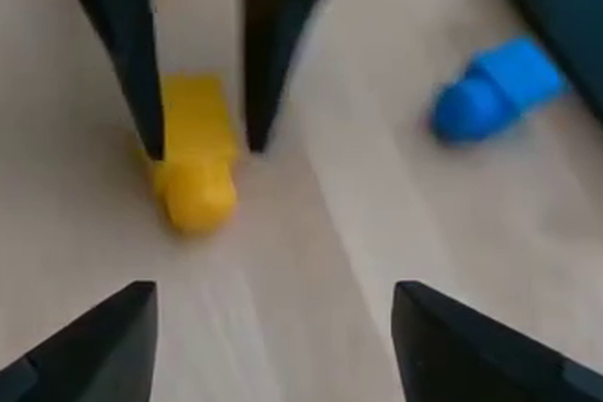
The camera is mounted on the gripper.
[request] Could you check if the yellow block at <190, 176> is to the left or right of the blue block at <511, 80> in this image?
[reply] left
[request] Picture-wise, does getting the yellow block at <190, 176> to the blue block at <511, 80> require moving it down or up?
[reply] up
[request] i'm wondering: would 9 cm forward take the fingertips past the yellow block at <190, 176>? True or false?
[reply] false
